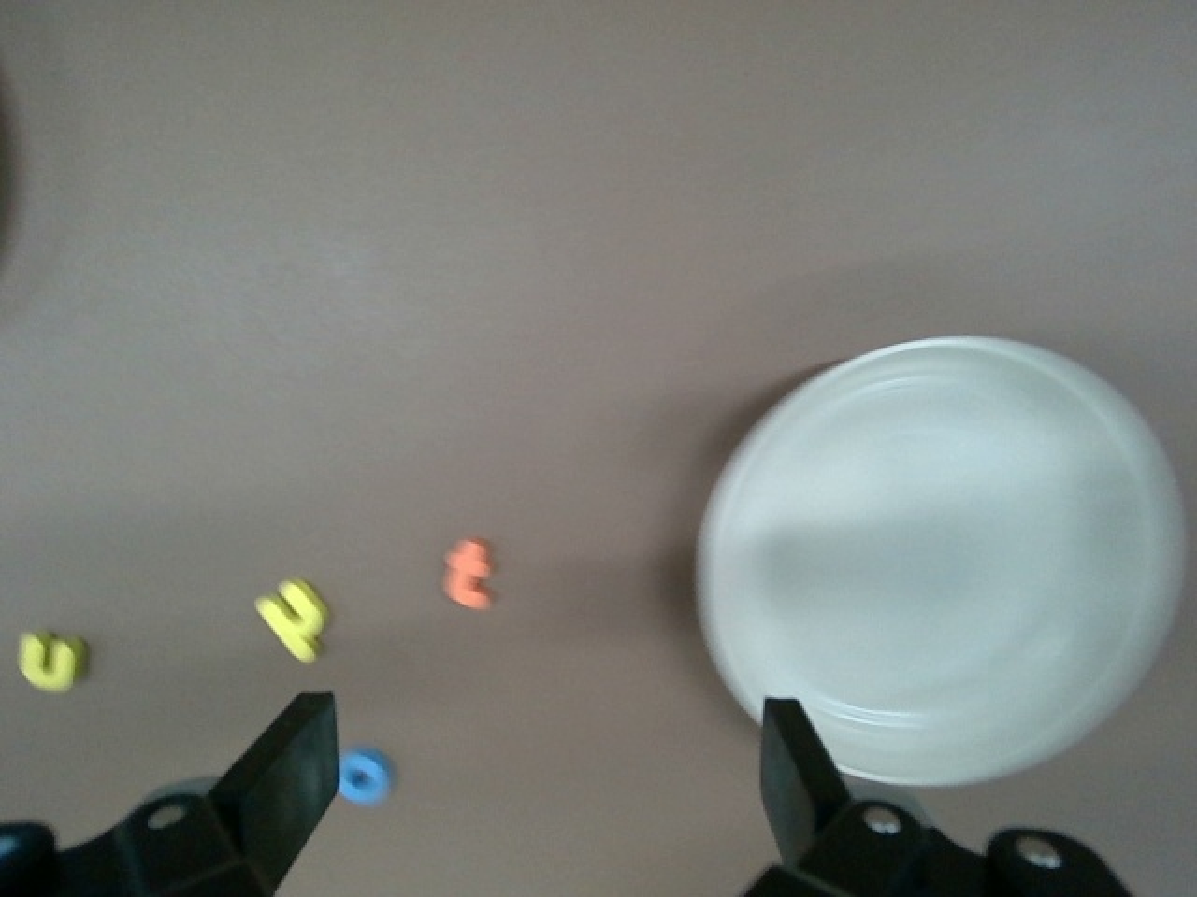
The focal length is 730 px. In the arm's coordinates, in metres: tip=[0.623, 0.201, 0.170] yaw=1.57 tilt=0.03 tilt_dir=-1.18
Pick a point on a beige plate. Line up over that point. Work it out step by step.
Beige plate: at (954, 554)
Where the gripper would land: (587, 534)
Error right in the image ≈ 0.166 m
Error up in the image ≈ -0.009 m
Image right, in the arm's axes = (cos(yaw), sin(yaw)) = (cos(1.57), sin(1.57)) = (0.001, 1.000)
Image up, in the arm's axes = (-sin(yaw), cos(yaw)) = (-1.000, 0.001)
Move = error right × image right + error up × image up = 0.166 × (0.001, 1.000) + (-0.009) × (-1.000, 0.001) = (0.009, 0.166) m
Goal = tip + move = (0.623, 0.201) + (0.009, 0.166) = (0.632, 0.367) m
Distance to move = √(0.009² + 0.166²) = 0.166 m
Lined up before the move (within 0.02 m)? 0.166 ≥ 0.02, so no
